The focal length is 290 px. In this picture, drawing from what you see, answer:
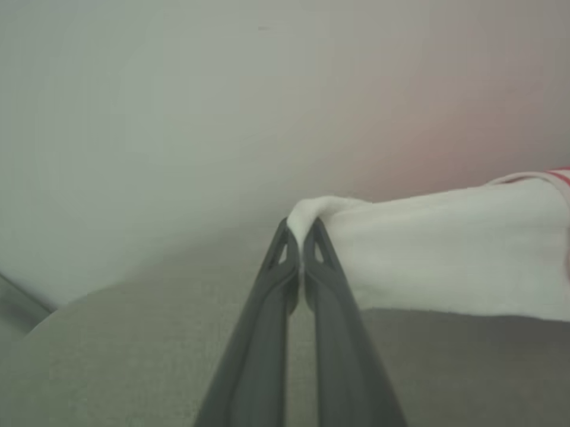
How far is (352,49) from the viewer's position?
26.3cm

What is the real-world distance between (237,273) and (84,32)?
0.265 metres

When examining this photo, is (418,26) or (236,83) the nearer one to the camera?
(418,26)

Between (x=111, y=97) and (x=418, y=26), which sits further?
(x=111, y=97)

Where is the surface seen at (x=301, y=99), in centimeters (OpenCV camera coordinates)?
(1.7, -11.9, 29.8)

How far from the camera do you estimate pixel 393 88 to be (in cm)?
28.2

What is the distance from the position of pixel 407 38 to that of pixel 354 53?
5.0 cm

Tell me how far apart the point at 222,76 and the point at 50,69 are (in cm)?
17.3

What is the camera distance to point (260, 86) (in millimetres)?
293

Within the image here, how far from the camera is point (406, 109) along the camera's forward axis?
0.964 feet

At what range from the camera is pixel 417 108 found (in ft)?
0.958

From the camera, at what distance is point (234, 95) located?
301 millimetres

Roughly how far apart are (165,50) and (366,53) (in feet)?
0.625

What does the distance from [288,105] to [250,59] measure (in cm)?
5.6

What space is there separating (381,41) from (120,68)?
0.254 meters

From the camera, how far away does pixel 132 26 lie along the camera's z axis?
0.269m

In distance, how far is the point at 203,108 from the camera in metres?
0.312

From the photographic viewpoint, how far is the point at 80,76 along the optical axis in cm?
29.8

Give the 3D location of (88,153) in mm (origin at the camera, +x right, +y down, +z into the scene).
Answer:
(-228, -70, 354)

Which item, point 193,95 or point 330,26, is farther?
point 193,95

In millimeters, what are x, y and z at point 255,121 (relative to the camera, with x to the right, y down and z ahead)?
(-32, -100, 318)
